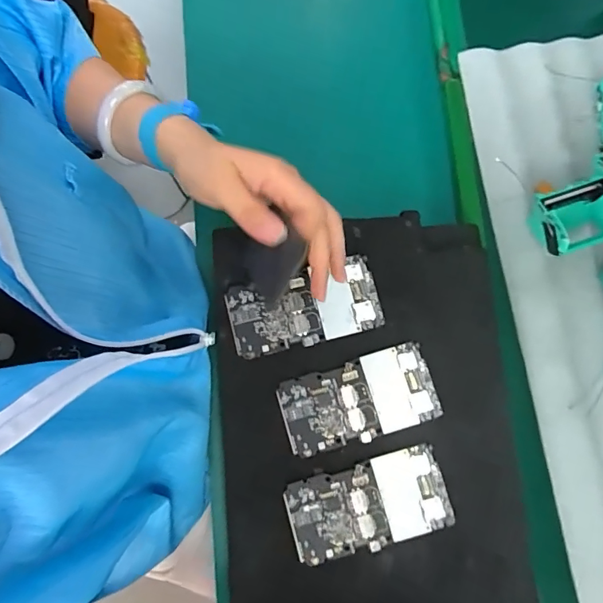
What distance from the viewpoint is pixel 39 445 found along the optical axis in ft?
0.724

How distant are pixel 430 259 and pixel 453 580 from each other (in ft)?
0.879

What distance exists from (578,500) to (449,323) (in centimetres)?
20.1

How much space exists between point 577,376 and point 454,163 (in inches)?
9.78

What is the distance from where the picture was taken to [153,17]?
1.856 m

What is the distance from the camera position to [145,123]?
31.8 centimetres

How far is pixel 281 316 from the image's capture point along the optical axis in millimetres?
369

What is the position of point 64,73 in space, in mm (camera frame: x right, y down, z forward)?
(-189, -181, 340)

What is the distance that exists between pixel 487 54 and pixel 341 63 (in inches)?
6.77

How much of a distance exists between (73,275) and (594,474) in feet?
1.517

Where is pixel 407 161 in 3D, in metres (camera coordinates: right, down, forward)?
(0.129, -0.171, 0.522)

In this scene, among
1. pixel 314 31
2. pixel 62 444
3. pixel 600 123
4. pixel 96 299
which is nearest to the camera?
pixel 62 444

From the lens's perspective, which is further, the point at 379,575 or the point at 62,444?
the point at 379,575

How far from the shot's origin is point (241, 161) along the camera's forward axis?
0.922ft

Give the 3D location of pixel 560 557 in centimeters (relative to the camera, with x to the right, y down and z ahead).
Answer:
(23.4, 23.1, 38.4)

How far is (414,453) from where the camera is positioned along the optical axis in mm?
356

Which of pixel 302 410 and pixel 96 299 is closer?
pixel 96 299

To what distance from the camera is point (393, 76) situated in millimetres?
516

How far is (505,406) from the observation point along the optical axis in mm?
395

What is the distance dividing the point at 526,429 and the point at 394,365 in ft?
0.487

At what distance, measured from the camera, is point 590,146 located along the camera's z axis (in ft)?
1.395

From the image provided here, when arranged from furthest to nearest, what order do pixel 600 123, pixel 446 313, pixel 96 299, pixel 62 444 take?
1. pixel 600 123
2. pixel 446 313
3. pixel 96 299
4. pixel 62 444

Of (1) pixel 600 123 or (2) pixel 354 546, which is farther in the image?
(1) pixel 600 123
